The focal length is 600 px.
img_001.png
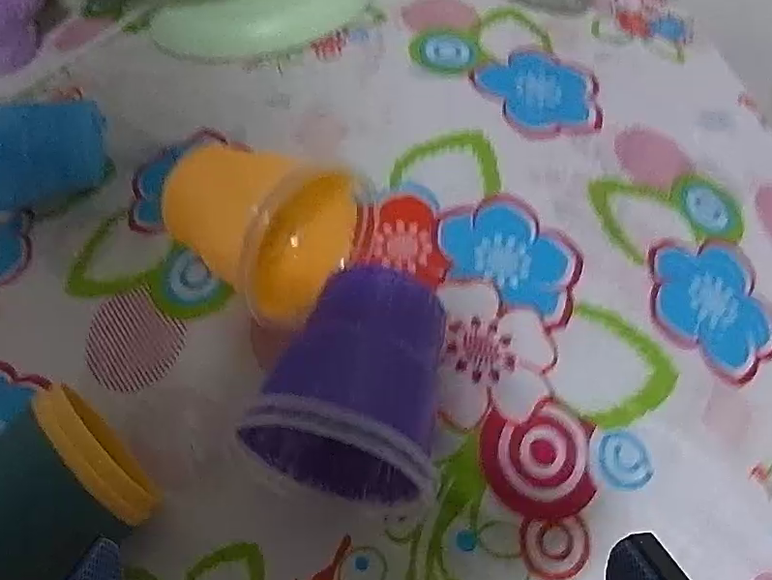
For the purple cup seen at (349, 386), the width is 6 cm.
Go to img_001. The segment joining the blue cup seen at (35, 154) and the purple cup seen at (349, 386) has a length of 24 cm.
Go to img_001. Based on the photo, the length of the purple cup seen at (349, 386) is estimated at 9 cm.
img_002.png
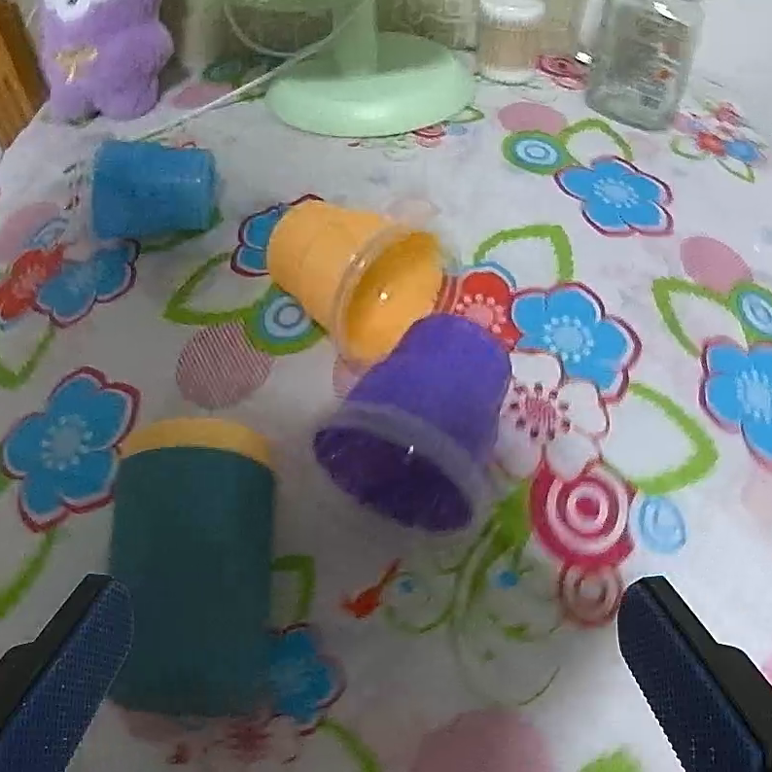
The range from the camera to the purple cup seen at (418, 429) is 20 cm.
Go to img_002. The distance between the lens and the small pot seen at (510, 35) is 42 cm.
